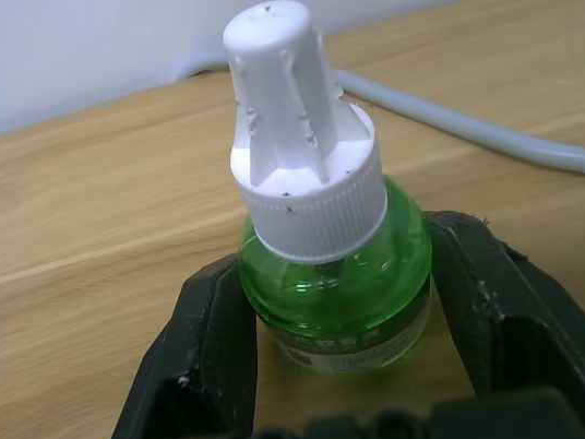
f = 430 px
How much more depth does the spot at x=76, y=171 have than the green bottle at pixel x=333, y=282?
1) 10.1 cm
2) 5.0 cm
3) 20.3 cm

1) 10.1 cm

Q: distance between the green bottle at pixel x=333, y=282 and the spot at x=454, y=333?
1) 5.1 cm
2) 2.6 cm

2) 2.6 cm

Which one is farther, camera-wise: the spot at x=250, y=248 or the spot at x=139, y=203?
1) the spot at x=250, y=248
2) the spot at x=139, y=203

2) the spot at x=139, y=203

